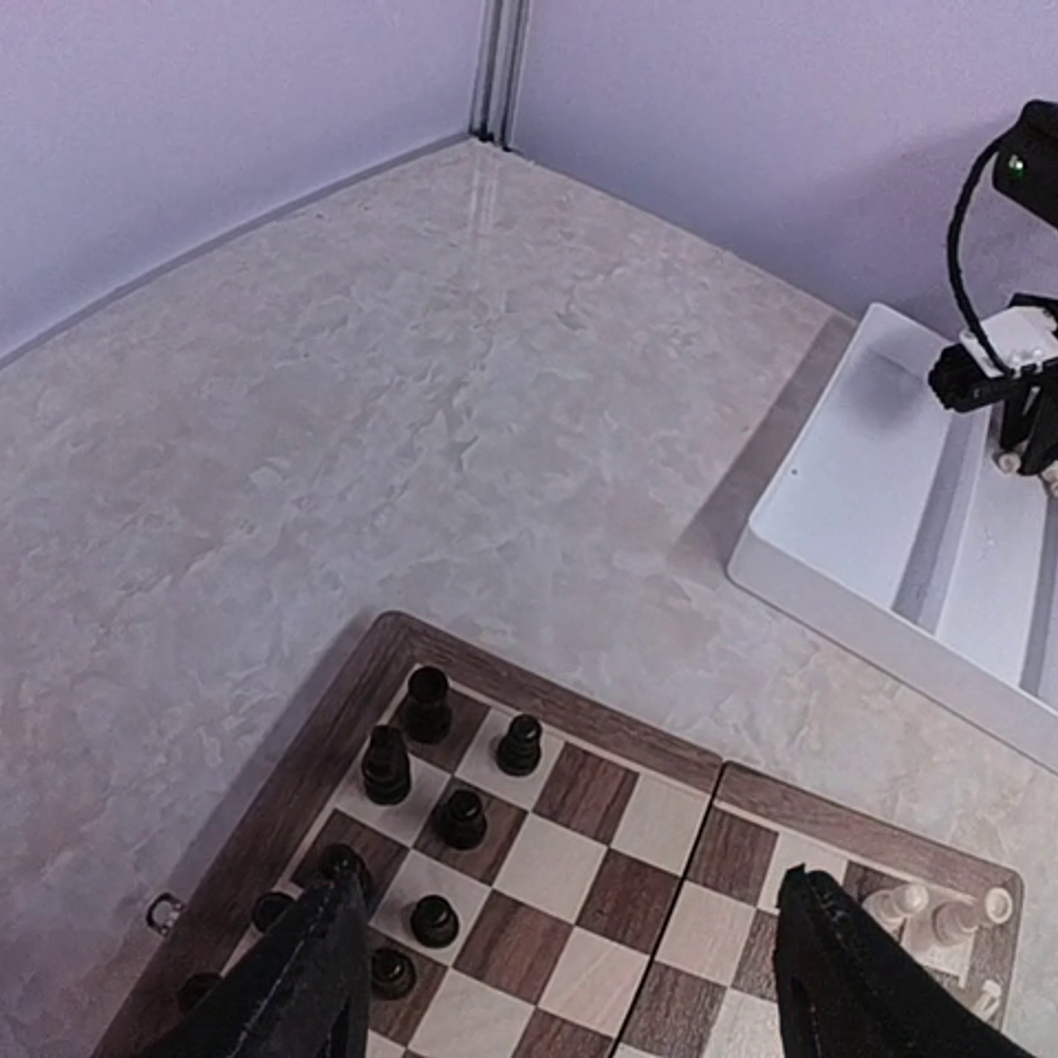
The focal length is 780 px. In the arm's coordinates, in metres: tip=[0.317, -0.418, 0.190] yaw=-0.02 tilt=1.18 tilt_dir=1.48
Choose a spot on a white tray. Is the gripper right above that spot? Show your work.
White tray: at (1021, 607)
Spot straight below the gripper: (493, 1018)
Offset right in the image ≈ 0.288 m
Offset up in the image ≈ 0.192 m
Image right, in the arm's axes = (cos(yaw), sin(yaw)) = (cos(-0.02), sin(-0.02)) = (1.000, -0.020)
Image up, in the arm's axes = (-sin(yaw), cos(yaw)) = (0.020, 1.000)
Move = offset right × image right + offset up × image up = 0.288 × (1.000, -0.020) + 0.192 × (0.020, 1.000) = (0.292, 0.186) m
New position = tip + move = (0.317, -0.418) + (0.292, 0.186) = (0.609, -0.232) m
Length of the move = √(0.292² + 0.186²) = 0.346 m
Lined up (within 0.02 m)? 0.346 ≥ 0.02, so no
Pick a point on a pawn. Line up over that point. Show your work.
Pawn: at (521, 748)
Spot straight below the gripper: (493, 1018)
Offset right in the image ≈ 0.006 m
Offset up in the image ≈ 0.088 m
Image right, in the arm's axes = (cos(yaw), sin(yaw)) = (cos(-0.02), sin(-0.02)) = (1.000, -0.020)
Image up, in the arm's axes = (-sin(yaw), cos(yaw)) = (0.020, 1.000)
Move = offset right × image right + offset up × image up = 0.006 × (1.000, -0.020) + 0.088 × (0.020, 1.000) = (0.008, 0.088) m
New position = tip + move = (0.317, -0.418) + (0.008, 0.088) = (0.325, -0.330) m
Length of the move = √(0.008² + 0.088²) = 0.088 m
Lined up before the move (within 0.02 m)? 0.088 ≥ 0.02, so no
